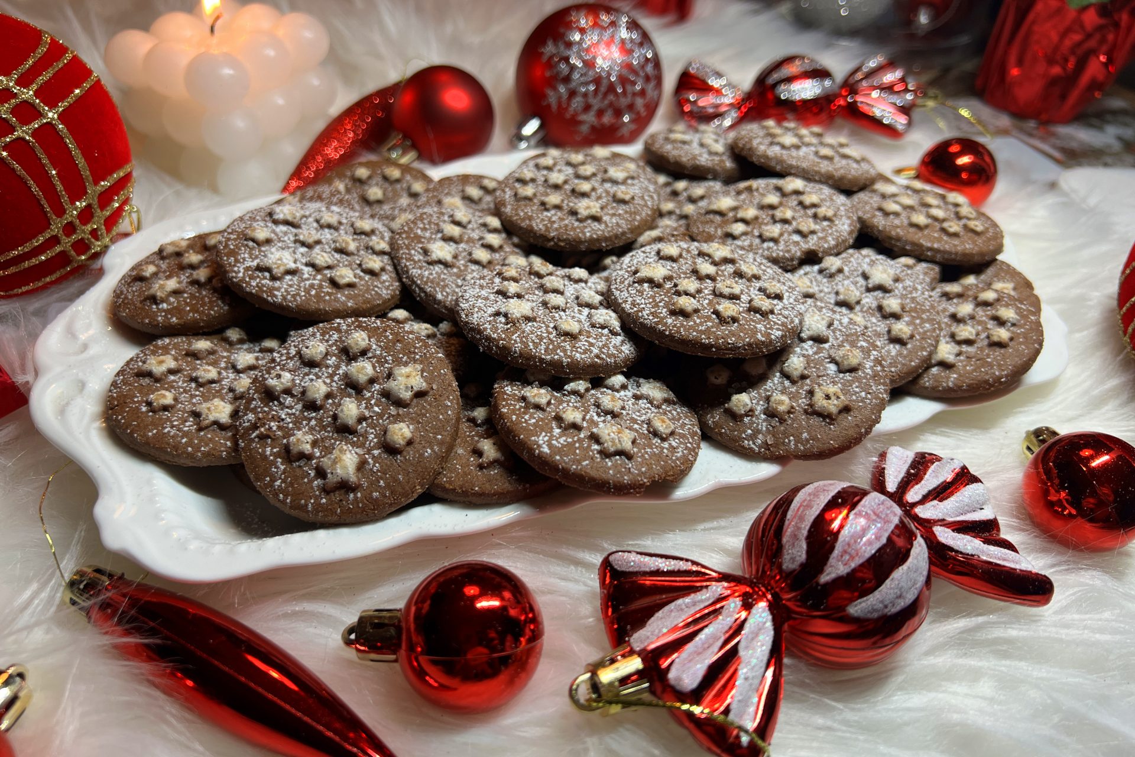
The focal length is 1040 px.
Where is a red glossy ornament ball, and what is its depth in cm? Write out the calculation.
Location: (841, 572)
Opposite edges: (780, 497), (900, 644)
Size in pixels = √((900 − 780)² + (644 − 497)²) = 190 px
Actual size ≈ 5.0 cm
Depth = focal length × actual size ÷ size in pixels = 1040 × 5.0 ÷ 190 = 27.4 cm
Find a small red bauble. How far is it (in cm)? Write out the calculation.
Location: (459, 636)
Opposite edges: (343, 638), (542, 633)
Size in pixels = √((542 − 343)² + (638 − 633)²) = 199 px
Actual size ≈ 5.0 cm
Depth = focal length × actual size ÷ size in pixels = 1040 × 5.0 ÷ 199 = 26.1 cm
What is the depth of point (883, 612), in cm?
26.9
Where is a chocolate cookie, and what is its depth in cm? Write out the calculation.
Location: (349, 420)
Opposite edges: (249, 476), (446, 364)
Size in pixels = √((446 − 249)² + (476 − 364)²) = 227 px
Actual size ≈ 6.3 cm
Depth = focal length × actual size ÷ size in pixels = 1040 × 6.3 ÷ 227 = 28.9 cm
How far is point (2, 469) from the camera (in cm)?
31.0
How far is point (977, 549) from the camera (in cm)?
29.3
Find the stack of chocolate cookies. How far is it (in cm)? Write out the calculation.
Location: (563, 320)
Opposite edges: (113, 381), (1026, 280)
Size in pixels = √((1026 − 113)² + (381 − 280)²) = 919 px
Actual size ≈ 28.3 cm
Depth = focal length × actual size ÷ size in pixels = 1040 × 28.3 ÷ 919 = 32.0 cm
